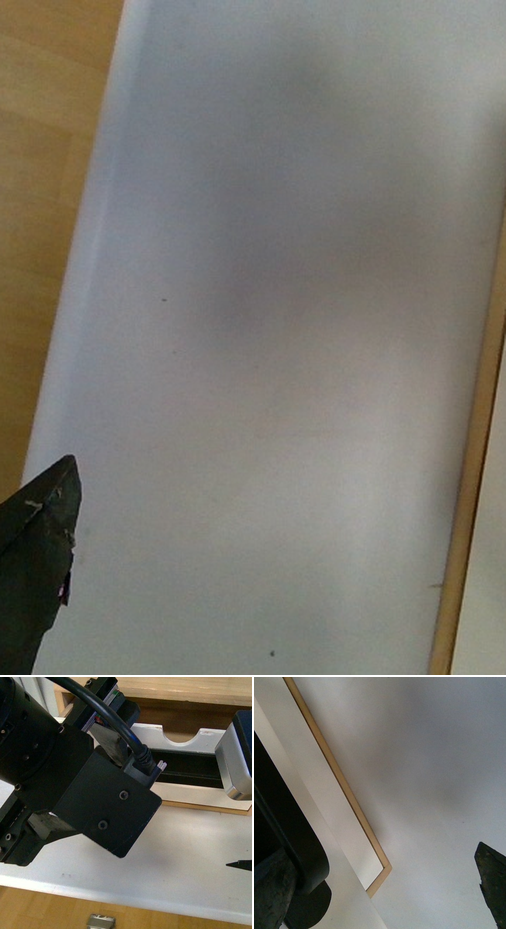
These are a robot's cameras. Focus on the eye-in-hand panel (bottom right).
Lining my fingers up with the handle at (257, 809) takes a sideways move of 5.6 centimeters left.
